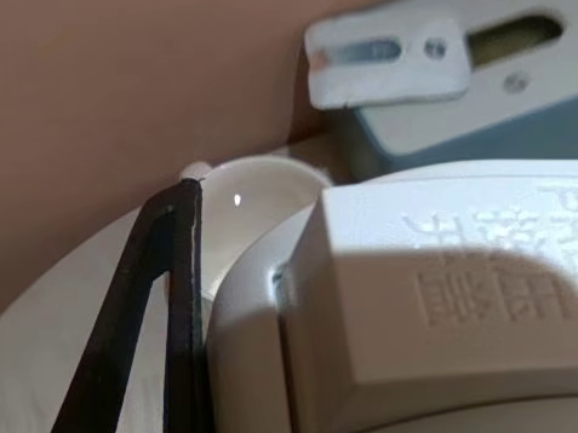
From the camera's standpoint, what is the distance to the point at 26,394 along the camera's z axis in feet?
1.52

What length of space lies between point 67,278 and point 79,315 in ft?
0.10

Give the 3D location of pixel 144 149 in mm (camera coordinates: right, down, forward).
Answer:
(-94, -44, 508)

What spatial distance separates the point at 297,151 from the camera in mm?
533

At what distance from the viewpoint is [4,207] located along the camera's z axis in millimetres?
495

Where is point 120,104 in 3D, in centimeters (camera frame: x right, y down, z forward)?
(-10.2, -6.8, 47.1)

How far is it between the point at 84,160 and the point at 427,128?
0.695 feet

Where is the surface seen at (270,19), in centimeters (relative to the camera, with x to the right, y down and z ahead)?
(-1.2, -11.5, 46.7)

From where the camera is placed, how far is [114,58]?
1.448 feet

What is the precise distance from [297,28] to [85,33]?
5.11 inches

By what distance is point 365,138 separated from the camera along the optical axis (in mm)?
440

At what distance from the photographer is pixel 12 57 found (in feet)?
1.36

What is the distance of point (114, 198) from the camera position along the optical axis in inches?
20.90

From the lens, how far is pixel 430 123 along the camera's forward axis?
43.7 centimetres

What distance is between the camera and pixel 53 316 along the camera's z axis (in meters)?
0.49
